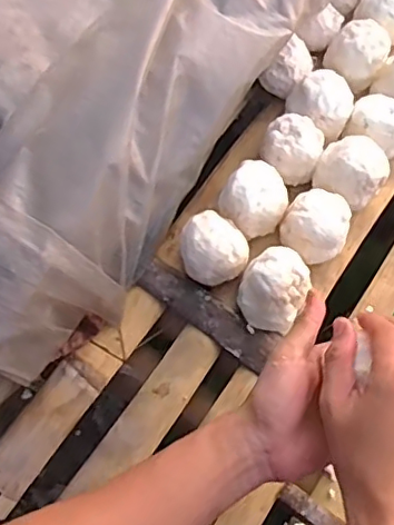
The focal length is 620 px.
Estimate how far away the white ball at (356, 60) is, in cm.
73.9
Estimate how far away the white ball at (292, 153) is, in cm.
68.4
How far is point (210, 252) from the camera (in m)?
0.609
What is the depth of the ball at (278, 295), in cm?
62.5
